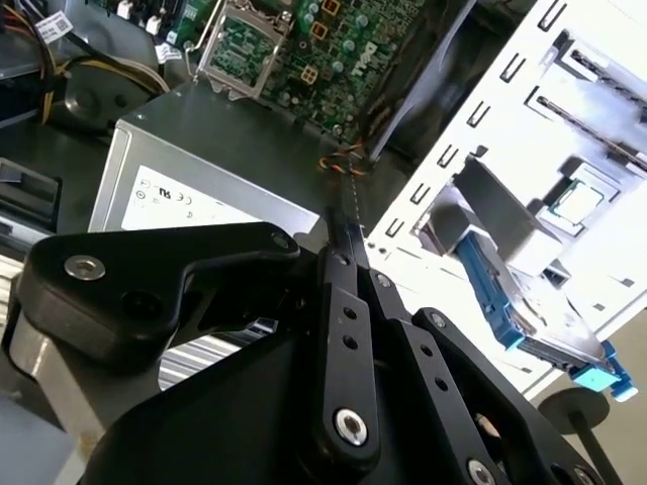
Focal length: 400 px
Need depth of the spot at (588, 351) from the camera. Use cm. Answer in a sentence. The distance from the camera to the spot at (588, 351) is 29.3 centimeters.
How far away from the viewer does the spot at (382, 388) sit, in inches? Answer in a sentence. The estimated depth of the spot at (382, 388) from the camera is 3.3 inches.
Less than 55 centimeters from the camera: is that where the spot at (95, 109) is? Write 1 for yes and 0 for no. 1
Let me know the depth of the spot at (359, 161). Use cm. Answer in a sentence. The spot at (359, 161) sits 29.8 centimeters from the camera.
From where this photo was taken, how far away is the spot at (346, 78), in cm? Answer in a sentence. In this image, the depth of the spot at (346, 78) is roughly 31.7 centimeters.
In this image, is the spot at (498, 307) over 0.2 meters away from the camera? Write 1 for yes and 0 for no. 1
